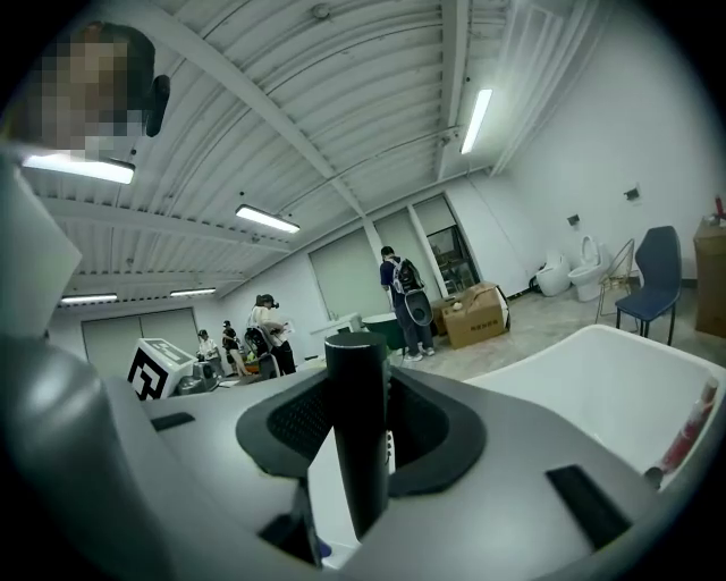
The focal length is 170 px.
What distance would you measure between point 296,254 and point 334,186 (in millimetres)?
2279

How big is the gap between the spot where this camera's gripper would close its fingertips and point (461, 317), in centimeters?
225.9

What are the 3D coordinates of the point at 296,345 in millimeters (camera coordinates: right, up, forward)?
(-1779, -1510, 4113)

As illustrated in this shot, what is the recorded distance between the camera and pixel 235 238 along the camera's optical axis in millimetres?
2395

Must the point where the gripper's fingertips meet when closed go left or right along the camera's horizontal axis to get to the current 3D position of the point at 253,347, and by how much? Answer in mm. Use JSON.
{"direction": "left", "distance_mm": 1445}

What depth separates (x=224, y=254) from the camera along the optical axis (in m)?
2.915

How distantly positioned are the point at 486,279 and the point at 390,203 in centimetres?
246.6

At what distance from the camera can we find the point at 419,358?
2158 millimetres

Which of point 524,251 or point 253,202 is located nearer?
point 253,202

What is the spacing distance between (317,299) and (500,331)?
3.549 metres

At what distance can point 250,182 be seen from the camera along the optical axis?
167.2 centimetres

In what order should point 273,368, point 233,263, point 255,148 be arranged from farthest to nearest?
point 233,263
point 273,368
point 255,148

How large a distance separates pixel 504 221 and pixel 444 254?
1402 mm

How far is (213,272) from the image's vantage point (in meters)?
3.357

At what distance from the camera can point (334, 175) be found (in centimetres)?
207.4

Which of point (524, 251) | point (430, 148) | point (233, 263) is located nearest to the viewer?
point (430, 148)

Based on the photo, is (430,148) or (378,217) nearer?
(430,148)

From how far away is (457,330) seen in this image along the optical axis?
6.609ft

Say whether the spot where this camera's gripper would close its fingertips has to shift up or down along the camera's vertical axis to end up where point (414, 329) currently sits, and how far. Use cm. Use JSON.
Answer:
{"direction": "down", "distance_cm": 50.9}

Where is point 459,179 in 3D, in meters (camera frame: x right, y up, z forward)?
(1.948, 2.217, 2.948)

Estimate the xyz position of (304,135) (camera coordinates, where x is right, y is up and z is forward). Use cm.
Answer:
(-63.9, 158.4, 139.1)

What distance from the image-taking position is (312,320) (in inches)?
156.44

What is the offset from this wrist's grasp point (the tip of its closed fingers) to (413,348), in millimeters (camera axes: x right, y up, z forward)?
(645, -777, 2069)

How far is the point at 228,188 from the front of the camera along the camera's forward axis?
5.211ft

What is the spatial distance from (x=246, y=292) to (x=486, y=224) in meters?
6.336

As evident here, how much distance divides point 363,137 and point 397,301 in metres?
2.103
